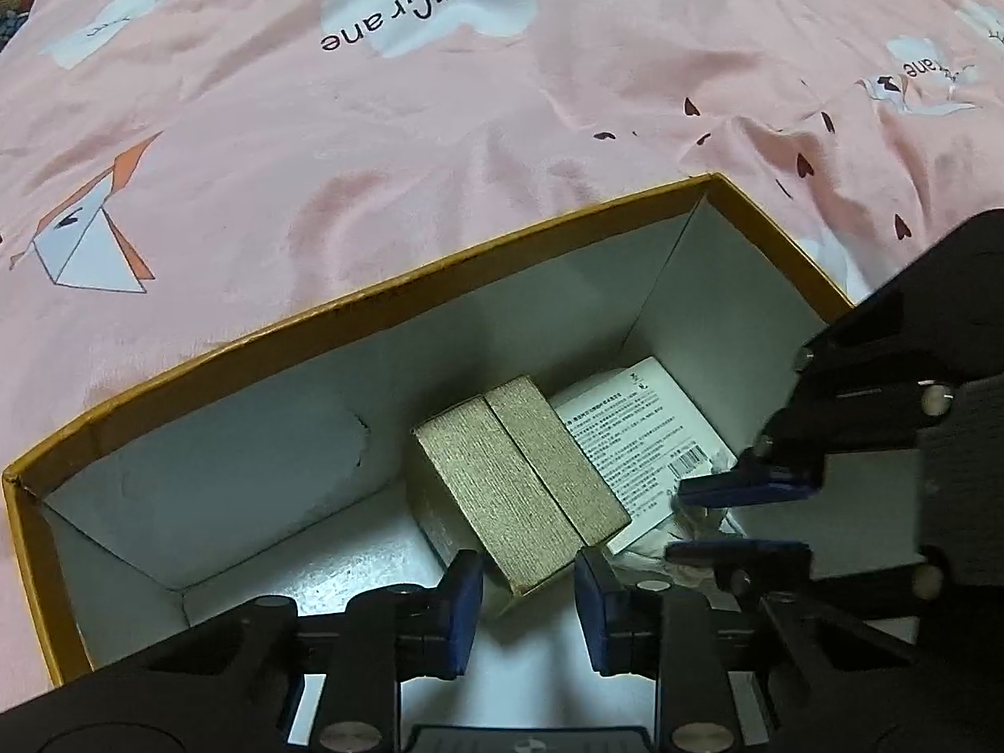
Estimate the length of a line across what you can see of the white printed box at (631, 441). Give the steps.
Physical size ≈ 5.8 cm
Endpoints: (589, 378), (670, 500)
Size in the image = √((670 − 589)² + (500 − 378)²) = 146 px
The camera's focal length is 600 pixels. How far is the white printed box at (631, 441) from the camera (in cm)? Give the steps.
Distance = focal length × physical size ÷ size in the image = 600 × 5.8 ÷ 146 = 23.8 cm
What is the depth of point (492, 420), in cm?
18.1
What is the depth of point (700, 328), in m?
0.213
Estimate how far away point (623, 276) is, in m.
0.196
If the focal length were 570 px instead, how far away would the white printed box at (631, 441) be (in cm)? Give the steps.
Distance = focal length × physical size ÷ size in the image = 570 × 5.8 ÷ 146 = 22.6 cm
